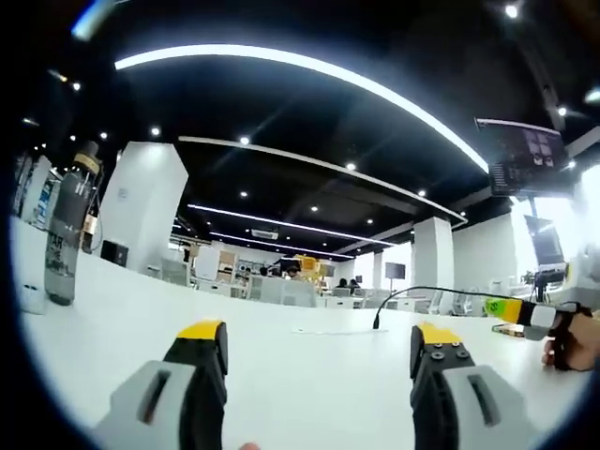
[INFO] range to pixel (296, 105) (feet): 7
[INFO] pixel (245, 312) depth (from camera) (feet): 2
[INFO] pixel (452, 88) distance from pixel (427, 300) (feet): 11
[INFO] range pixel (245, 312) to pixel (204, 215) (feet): 19
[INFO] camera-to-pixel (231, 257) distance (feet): 10
